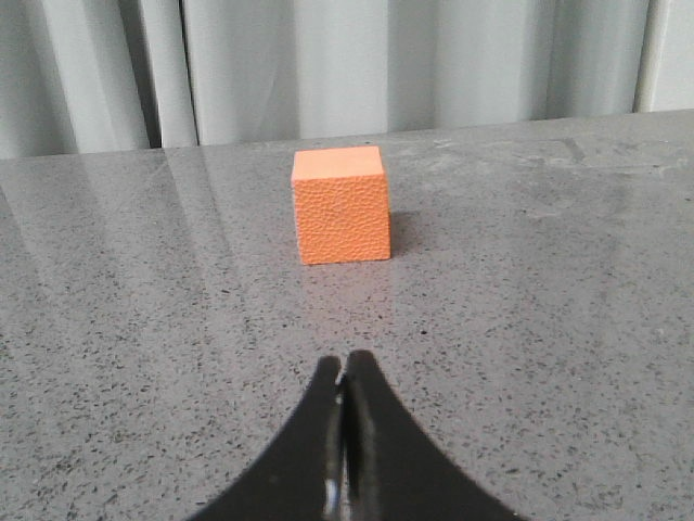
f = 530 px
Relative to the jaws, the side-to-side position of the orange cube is 0.7 cm left.
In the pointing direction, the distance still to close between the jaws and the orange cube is 22.2 cm.
